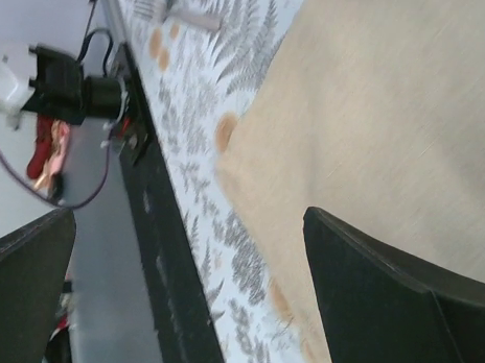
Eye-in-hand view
Measured from the camera, the napkin at (400, 86) is nine inches away.
Measured from the camera, the fork at (200, 19) is seventeen inches away.
Aligning the TCP with the napkin at (400, 86) requires a shift to the right.
